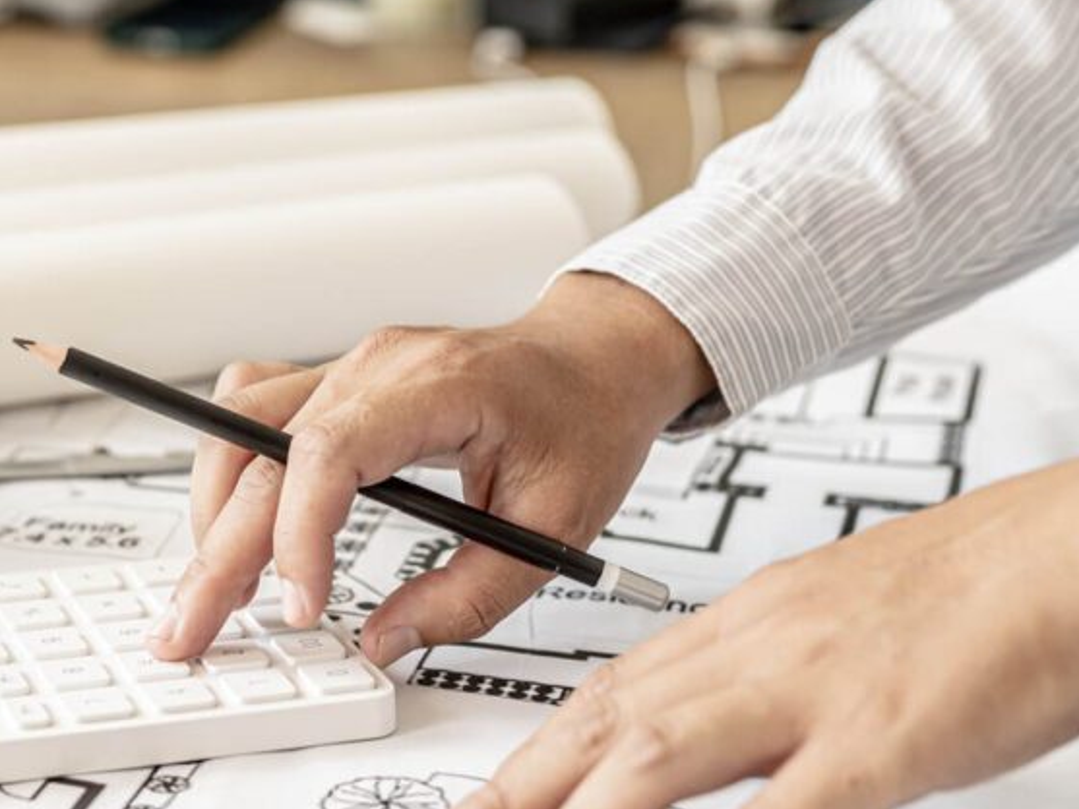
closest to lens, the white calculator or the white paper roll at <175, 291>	The white calculator
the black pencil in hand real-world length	7 in
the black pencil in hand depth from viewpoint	33 in
